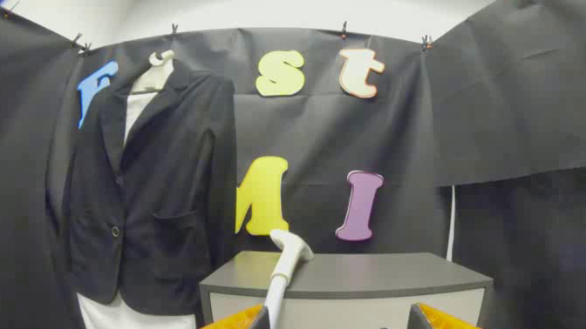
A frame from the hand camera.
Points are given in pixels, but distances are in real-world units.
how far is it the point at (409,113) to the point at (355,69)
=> Straight line: 31.6 cm.
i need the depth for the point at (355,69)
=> 113.6 cm.
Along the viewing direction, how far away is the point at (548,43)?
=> Roughly 48.5 cm from the viewpoint.
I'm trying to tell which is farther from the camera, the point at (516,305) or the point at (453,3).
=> The point at (453,3) is further away.
